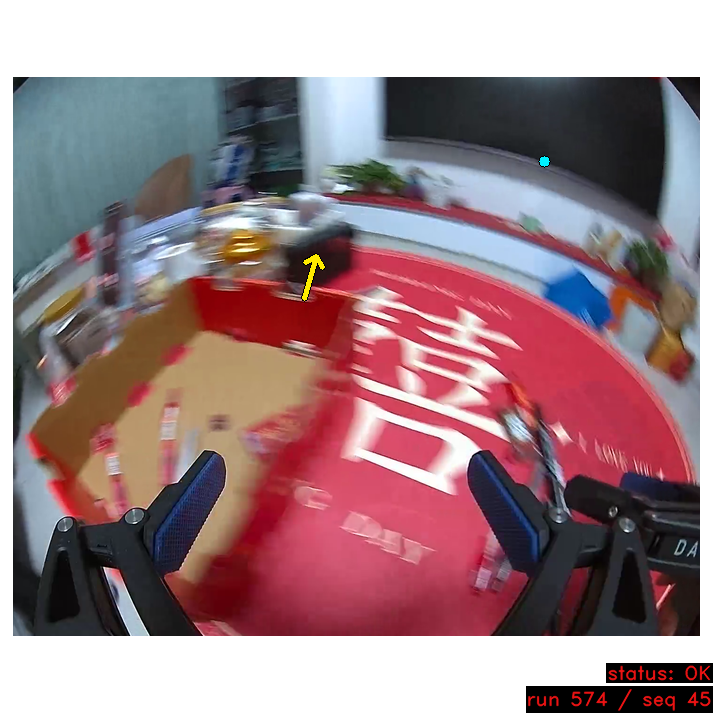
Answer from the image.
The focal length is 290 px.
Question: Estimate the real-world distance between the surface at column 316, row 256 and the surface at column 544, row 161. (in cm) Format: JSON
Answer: {"value_cm": 164.0}

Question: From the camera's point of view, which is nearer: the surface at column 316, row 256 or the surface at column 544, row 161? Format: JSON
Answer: {"value": "surface at column 316, row 256"}

